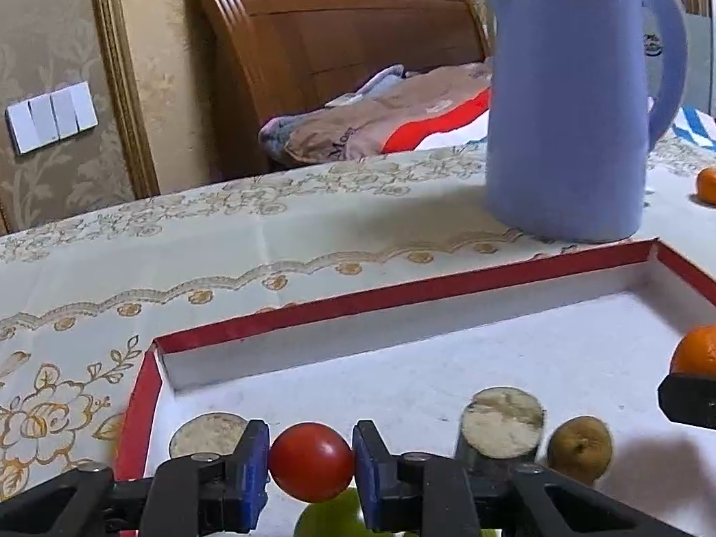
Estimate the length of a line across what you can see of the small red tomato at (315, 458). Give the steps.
True span ≈ 2.2 cm
Opposite edges: (284, 490), (339, 434)
Span in the image = √((339 − 284)² + (490 − 434)²) = 78 px
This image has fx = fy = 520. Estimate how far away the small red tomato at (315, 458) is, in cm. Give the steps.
Depth = focal length × true span / span in the image = 520 × 2.2 / 78 = 14.7 cm
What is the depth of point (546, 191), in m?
0.367
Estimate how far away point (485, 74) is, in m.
1.654
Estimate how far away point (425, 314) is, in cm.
27.2
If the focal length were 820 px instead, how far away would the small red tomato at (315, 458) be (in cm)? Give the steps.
Depth = focal length × true span / span in the image = 820 × 2.2 / 78 = 23.1 cm
